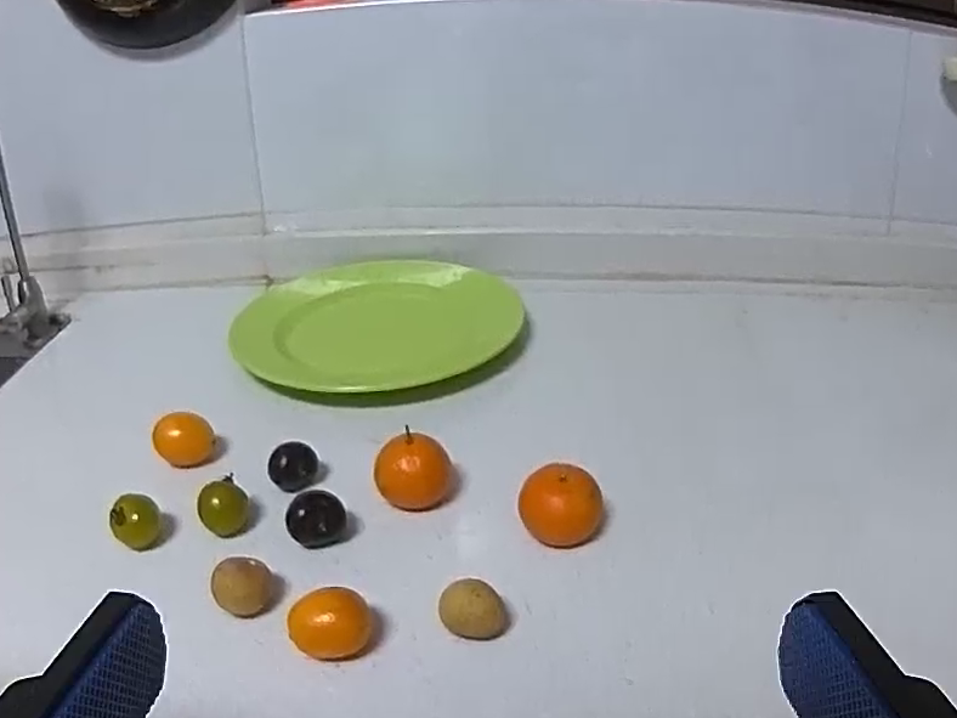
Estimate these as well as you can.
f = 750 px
If a robot sorting these two by position mixed up its rule and ordered them right-to-left instead of left-to-right, which comes first, the brownish round fruit at (241, 587) or the bigger orange at (560, 506)? the bigger orange
If this camera image were flipped horizontally once, which side of the bigger orange at (560, 506) would the brownish round fruit at (241, 587) be on: left or right? right
